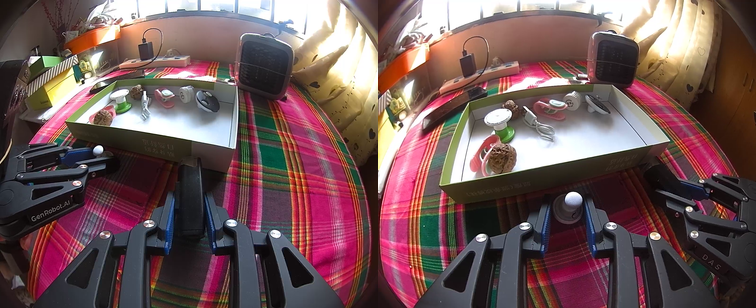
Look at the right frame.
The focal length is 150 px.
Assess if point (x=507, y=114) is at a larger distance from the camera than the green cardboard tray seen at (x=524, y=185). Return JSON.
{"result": true}

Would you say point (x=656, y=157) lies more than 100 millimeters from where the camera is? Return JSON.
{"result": true}

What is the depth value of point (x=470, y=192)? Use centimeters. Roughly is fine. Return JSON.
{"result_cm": 10}

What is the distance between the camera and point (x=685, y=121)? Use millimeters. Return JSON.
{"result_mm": 256}

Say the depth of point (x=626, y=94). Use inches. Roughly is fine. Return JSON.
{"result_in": 11}

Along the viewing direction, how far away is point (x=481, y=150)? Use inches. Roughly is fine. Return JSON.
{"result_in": 5}

